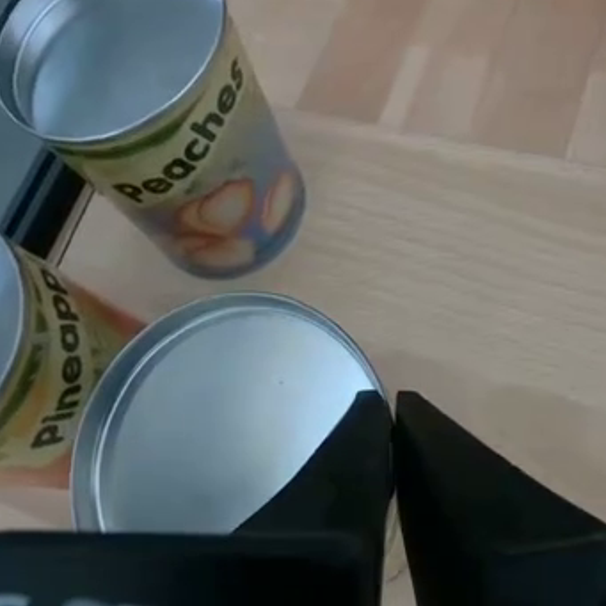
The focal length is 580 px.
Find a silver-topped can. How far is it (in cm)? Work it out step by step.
Position in the image: (127, 84)
Endpoints: (96, 187), (236, 28)
Size in pixels = √((236 − 96)² + (187 − 28)²) = 212 px
Actual size ≈ 6.1 cm
Depth = focal length × actual size / size in pixels = 580 × 6.1 / 212 = 16.7 cm
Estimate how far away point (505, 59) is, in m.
0.298
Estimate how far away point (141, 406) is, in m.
0.128
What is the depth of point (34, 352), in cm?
13.7
